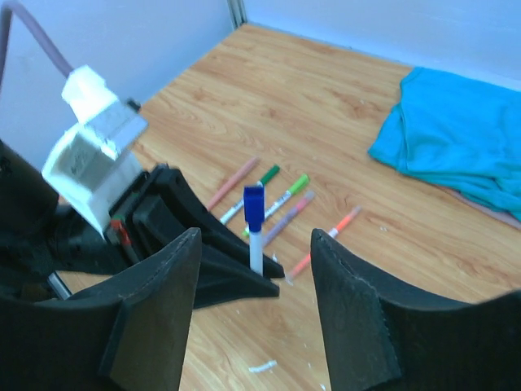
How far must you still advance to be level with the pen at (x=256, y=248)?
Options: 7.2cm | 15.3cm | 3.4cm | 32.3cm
3.4cm

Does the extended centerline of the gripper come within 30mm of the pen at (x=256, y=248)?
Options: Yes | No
No

